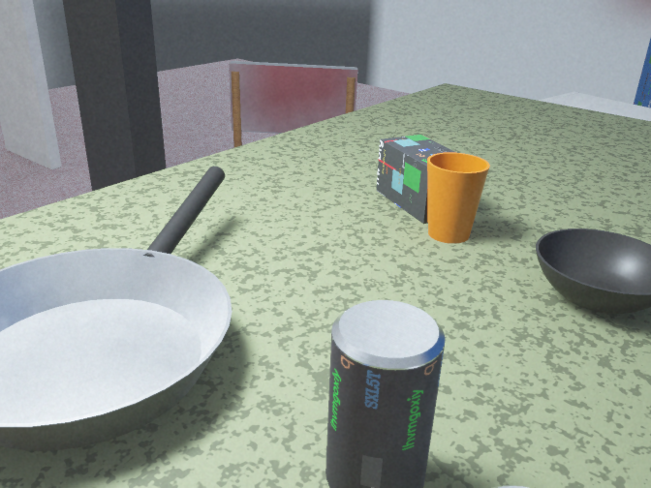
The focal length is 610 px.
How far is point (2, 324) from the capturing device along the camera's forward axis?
53.7 centimetres

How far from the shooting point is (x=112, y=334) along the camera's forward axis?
21.06 inches

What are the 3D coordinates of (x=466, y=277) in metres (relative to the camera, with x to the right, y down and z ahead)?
(0.152, 0.036, 0.652)

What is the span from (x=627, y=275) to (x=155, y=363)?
1.596 ft

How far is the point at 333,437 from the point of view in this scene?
1.215 ft

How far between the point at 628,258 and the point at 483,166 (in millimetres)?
187

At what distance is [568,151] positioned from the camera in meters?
1.061

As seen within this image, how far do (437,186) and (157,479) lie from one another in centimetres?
43.8

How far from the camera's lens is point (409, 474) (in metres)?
0.366

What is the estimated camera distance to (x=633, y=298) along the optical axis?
546 mm

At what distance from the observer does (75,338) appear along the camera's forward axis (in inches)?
20.81

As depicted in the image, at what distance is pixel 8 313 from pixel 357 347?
0.365 metres

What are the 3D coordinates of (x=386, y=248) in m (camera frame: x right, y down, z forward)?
(0.071, 0.005, 0.707)

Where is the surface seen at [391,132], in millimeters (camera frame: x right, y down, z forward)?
(124, -209, 1130)

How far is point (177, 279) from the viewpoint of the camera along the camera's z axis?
0.574 metres

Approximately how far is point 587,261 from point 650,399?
8.17 inches

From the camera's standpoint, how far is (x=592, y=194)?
0.882 metres

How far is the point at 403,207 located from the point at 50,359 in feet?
1.544
